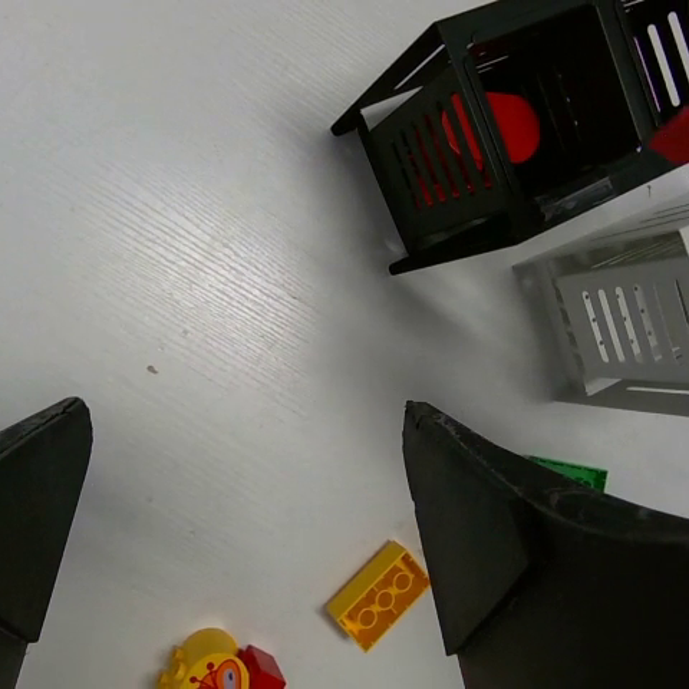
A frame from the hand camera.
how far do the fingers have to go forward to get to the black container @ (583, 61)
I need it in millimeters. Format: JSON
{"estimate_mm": 214}

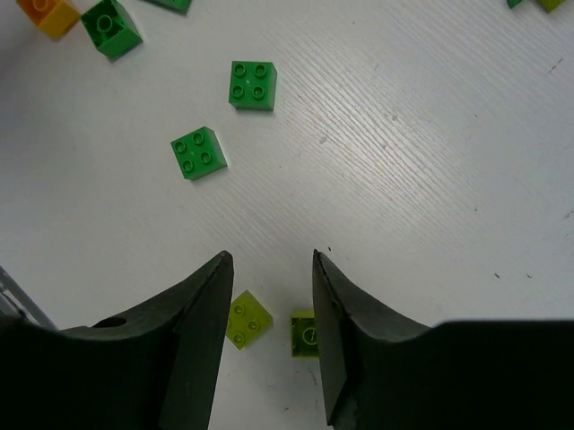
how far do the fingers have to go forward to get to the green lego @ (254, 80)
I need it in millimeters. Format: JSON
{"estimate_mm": 165}

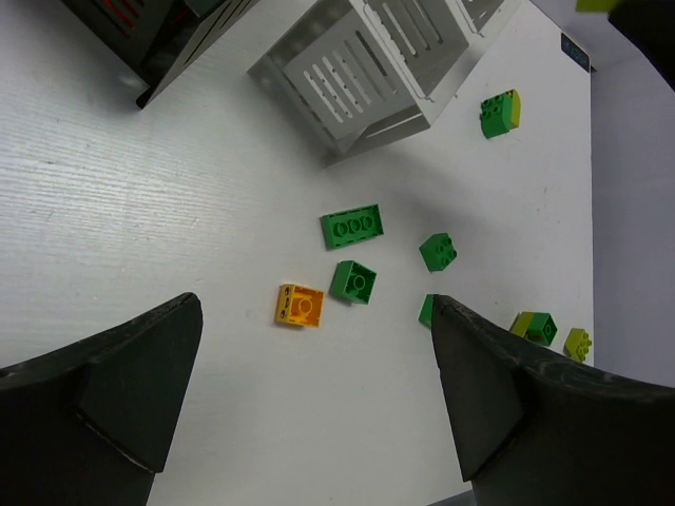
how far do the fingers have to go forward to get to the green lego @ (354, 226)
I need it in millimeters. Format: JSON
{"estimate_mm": 195}

